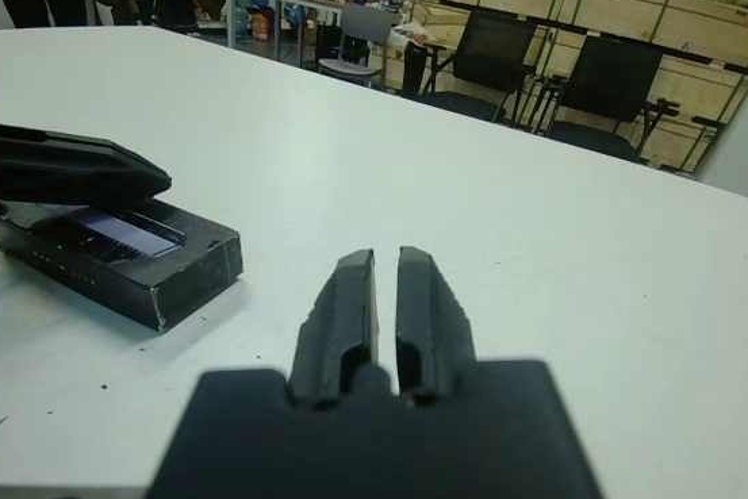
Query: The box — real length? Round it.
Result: ~4 in
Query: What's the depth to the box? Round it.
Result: ~7 in
